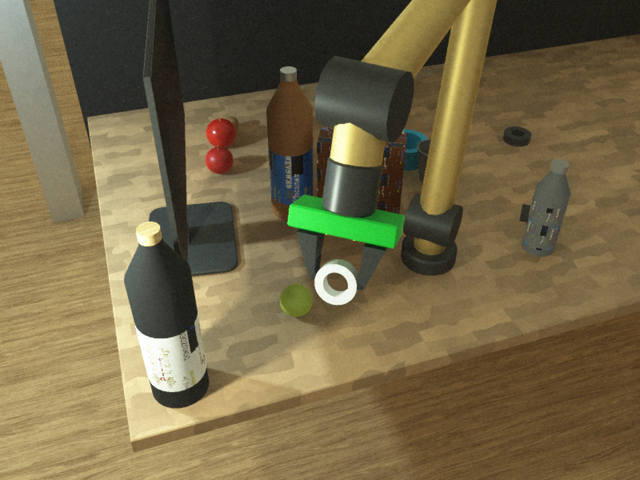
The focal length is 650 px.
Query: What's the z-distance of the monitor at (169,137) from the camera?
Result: From the viewpoint of this photo, the monitor at (169,137) is 95 cm away.
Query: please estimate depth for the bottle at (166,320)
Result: The bottle at (166,320) is at a depth of 87 cm.
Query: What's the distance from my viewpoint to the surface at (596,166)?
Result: From the look of it, the surface at (596,166) is 151 cm from the camera.
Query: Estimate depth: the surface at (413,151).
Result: The surface at (413,151) appears at a camera distance of 147 cm.
